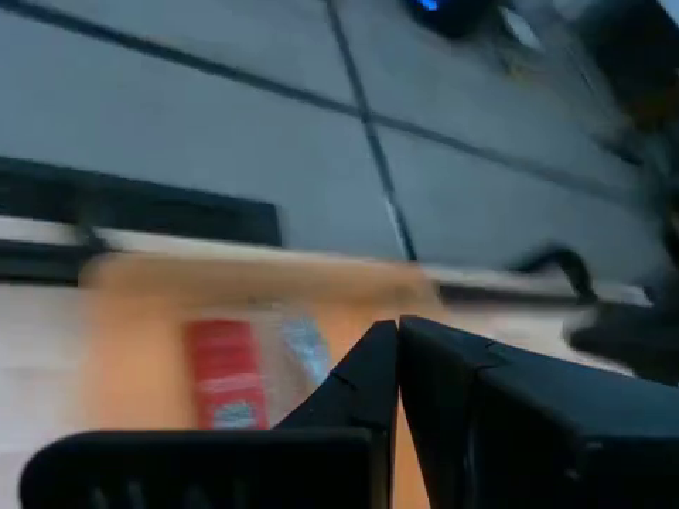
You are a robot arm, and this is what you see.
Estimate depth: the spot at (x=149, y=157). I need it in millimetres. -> 1353 millimetres.
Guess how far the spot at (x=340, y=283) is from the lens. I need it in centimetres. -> 37.7 centimetres.
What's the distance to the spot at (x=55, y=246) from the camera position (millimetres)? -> 285 millimetres.
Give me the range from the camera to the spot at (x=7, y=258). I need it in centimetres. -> 27.2 centimetres.
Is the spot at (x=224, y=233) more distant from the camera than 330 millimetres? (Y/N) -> Y.
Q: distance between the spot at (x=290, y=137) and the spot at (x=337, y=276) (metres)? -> 1.447 metres.
